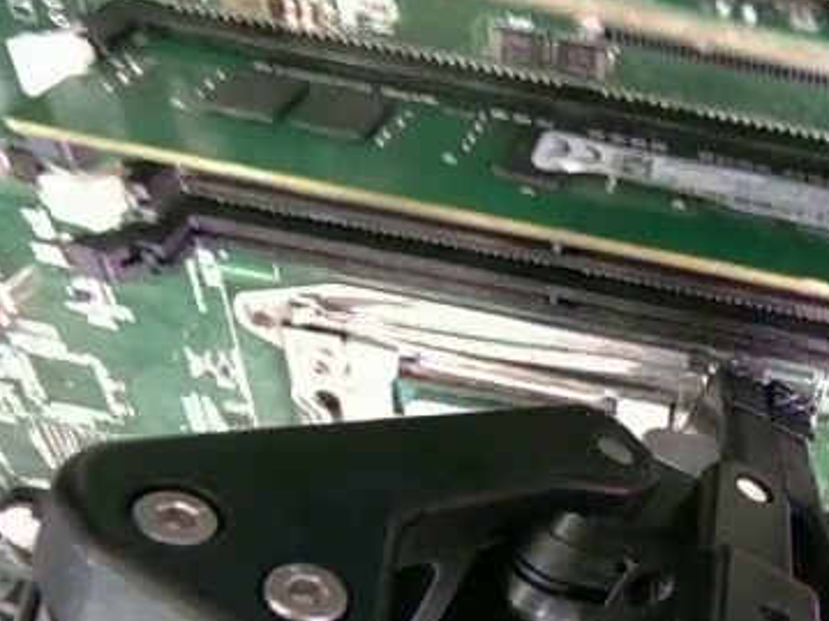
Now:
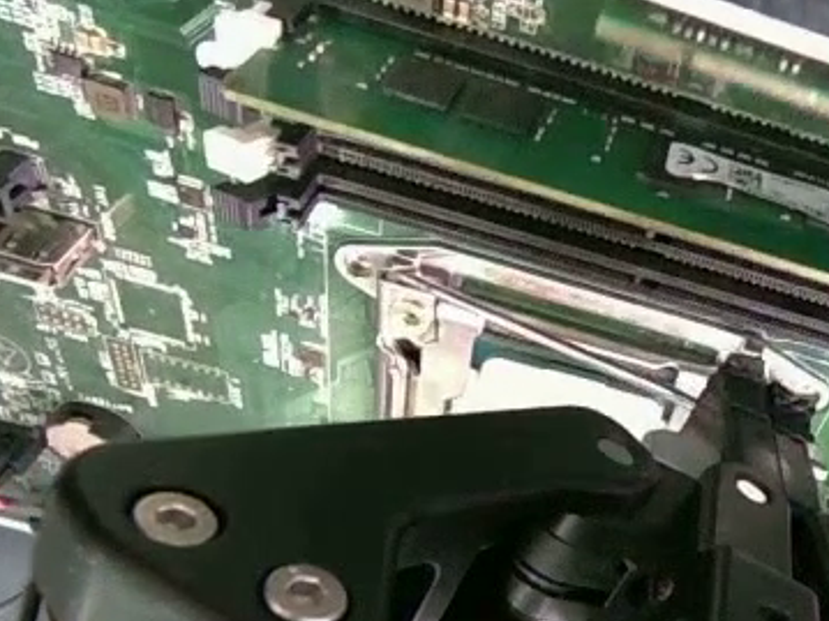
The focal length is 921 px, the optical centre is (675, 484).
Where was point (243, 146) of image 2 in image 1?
[90, 191]
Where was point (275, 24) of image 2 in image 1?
[84, 46]
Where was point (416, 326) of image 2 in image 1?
[328, 375]
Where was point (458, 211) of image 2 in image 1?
[342, 241]
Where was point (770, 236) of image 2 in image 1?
[657, 227]
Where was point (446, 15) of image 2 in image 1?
[290, 20]
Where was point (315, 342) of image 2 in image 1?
[237, 403]
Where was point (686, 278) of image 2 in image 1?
[607, 293]
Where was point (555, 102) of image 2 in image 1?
[413, 104]
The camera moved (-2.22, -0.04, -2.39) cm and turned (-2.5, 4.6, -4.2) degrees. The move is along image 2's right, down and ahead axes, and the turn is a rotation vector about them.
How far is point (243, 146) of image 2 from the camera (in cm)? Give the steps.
Same point in image 1: (90, 191)
Lens distortion: too large to triangulate
Depth by eye ≈ 14.3 cm
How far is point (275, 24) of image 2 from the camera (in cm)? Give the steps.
Same point in image 1: (84, 46)
Lens distortion: too large to triangulate
Depth by eye ≈ 13.0 cm
